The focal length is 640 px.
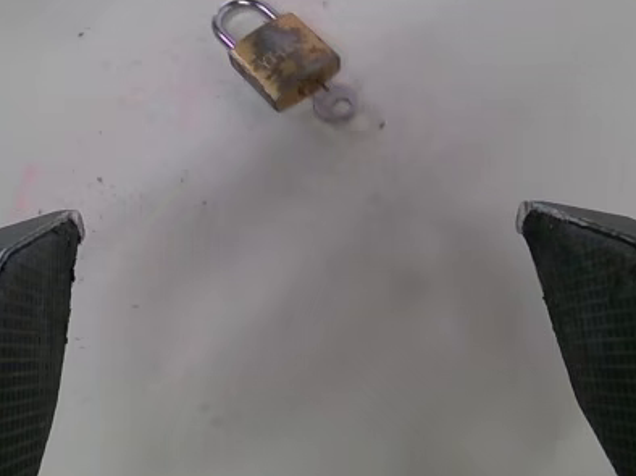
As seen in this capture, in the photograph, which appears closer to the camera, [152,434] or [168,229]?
[152,434]

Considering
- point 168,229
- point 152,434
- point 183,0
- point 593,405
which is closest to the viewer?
point 593,405

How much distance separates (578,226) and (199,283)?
9.1 cm

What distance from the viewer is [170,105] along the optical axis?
7.09 inches

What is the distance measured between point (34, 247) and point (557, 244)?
73 mm

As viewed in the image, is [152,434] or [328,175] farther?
[328,175]

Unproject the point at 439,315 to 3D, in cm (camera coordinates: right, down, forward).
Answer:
(2.6, 1.7, 14.4)

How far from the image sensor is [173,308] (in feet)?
0.496

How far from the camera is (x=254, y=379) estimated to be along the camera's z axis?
0.471 feet

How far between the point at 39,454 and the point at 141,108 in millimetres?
124

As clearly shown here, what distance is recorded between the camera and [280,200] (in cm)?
16.5

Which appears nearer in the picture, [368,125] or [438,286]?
[438,286]

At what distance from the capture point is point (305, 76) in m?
0.171

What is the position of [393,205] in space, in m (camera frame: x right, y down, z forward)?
(0.018, -0.008, 0.161)

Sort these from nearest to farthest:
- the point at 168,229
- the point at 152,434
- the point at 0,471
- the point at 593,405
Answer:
the point at 0,471
the point at 593,405
the point at 152,434
the point at 168,229

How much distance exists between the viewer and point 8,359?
6.8 cm

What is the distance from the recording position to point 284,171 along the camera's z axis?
0.168 metres

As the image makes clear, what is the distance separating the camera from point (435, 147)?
0.168 m

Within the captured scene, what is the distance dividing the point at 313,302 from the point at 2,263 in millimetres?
89

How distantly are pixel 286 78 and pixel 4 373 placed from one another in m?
0.122

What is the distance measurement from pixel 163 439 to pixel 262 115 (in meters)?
0.090

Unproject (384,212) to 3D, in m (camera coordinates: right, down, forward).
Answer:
(0.016, -0.007, 0.161)

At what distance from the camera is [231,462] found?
13.5 centimetres
